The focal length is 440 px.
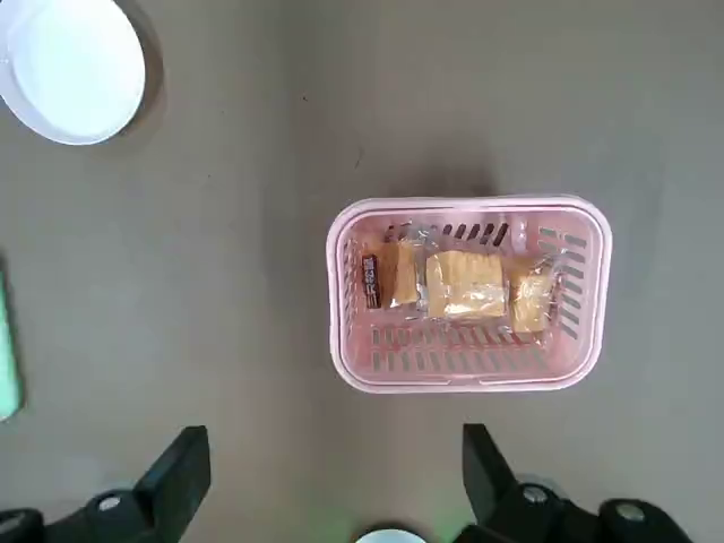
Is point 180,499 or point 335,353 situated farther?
point 335,353

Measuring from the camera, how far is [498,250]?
545 mm

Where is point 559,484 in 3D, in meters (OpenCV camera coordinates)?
(0.291, 0.315, 0.646)

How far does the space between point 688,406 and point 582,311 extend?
13.35 inches

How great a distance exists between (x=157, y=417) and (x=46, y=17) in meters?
0.535

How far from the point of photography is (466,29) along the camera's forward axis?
50.9cm

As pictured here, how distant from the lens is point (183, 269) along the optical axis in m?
0.586

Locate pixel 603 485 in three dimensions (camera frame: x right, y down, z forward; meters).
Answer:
(0.356, 0.316, 0.645)

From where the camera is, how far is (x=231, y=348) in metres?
0.611

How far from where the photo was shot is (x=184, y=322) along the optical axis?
1.981ft

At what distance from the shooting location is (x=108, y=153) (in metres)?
0.554

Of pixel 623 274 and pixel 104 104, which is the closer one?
pixel 104 104

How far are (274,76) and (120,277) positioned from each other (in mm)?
336

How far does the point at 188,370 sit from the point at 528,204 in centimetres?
49.9

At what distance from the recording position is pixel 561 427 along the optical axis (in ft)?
2.049

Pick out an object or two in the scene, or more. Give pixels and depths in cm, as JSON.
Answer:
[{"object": "bread packs", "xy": [465, 286], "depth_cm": 46.4}]

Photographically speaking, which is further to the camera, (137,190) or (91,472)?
(91,472)

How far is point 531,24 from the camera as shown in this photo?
0.506 metres
